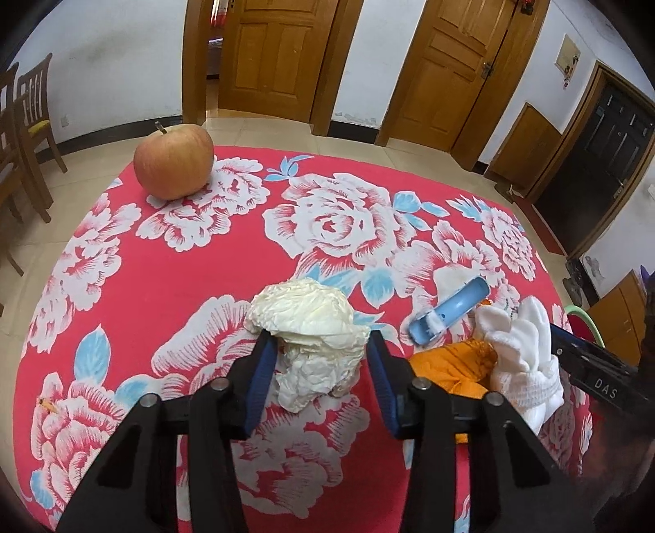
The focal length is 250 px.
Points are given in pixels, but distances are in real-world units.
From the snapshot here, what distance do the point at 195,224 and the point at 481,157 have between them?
2389 millimetres

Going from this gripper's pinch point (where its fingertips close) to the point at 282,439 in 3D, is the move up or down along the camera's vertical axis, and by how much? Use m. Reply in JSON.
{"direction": "down", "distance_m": 0.049}

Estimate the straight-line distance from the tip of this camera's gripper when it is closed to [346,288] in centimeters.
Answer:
4.5

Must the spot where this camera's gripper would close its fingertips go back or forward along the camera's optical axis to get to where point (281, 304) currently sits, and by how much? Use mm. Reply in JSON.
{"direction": "back", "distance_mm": 21}

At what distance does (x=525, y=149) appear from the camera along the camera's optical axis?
1.58 metres

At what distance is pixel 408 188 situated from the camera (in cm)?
26.7

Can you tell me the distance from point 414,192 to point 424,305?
150 millimetres

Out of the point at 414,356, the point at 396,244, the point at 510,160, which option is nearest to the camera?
the point at 414,356

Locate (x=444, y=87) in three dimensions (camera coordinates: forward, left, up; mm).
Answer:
(1432, -948, 1453)

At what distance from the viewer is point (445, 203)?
0.27 meters

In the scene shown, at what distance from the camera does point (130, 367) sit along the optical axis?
103 mm

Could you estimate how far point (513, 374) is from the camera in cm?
9.2

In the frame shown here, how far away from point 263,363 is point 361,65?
5.450ft

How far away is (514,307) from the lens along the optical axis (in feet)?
0.63

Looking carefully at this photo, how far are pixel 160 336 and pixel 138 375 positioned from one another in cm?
2.7

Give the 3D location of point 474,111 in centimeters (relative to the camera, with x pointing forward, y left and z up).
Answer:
(157.6, -130.3, 139.1)

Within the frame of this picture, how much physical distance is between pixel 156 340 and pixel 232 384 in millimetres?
79

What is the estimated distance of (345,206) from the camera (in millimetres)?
220

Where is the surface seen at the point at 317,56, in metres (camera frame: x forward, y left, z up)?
(1.208, 0.050, 1.404)

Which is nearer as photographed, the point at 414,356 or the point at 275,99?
the point at 414,356

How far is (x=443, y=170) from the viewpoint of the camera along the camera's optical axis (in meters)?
1.68

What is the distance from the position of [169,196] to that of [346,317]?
169 millimetres

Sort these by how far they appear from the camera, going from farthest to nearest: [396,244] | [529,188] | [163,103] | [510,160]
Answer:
[529,188] → [510,160] → [163,103] → [396,244]

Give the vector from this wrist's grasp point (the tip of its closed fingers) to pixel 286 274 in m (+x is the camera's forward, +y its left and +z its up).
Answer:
(0.034, 0.025, 0.033)

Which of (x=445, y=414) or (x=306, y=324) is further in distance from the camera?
(x=306, y=324)

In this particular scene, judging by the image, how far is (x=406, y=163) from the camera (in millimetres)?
1561
